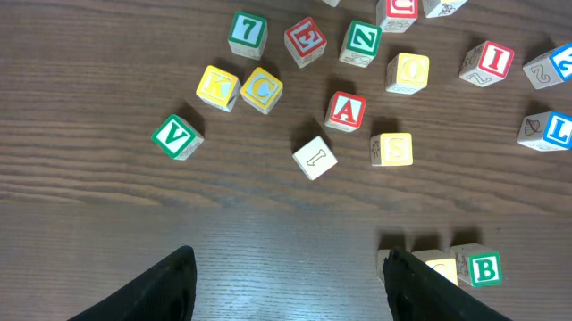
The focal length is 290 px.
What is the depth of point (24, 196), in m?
0.284
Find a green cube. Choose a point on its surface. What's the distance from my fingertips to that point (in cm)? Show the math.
Where the fingertips would meet: at (285, 263), depth ~ 9.5 cm
Green cube: at (248, 30), depth ~ 26.6 cm
Forward = object depth - fingertip depth = 26.6 - 9.5 = 17.1 cm
Right of the fingertips ~ -3.5 cm
Down from the fingertips ~ -15.4 cm
Total distance = sqrt(forward**2 + right**2 + down**2) = sqrt(17.1**2 + (-3.5)**2 + (-15.4)**2) = 23.3 cm
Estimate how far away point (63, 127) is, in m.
0.287
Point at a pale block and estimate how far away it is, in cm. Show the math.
Position in the image: (315, 159)
Edge pixels: (301, 168), (328, 148)
Size in the image = sqrt((328 - 301)**2 + (168 - 148)**2) = 34 px
True size ~ 3.0 cm
Distance from the camera = focal length * true size / size in the image = 290 * 3.0 / 34 = 25.6 cm
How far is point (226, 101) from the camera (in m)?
0.264
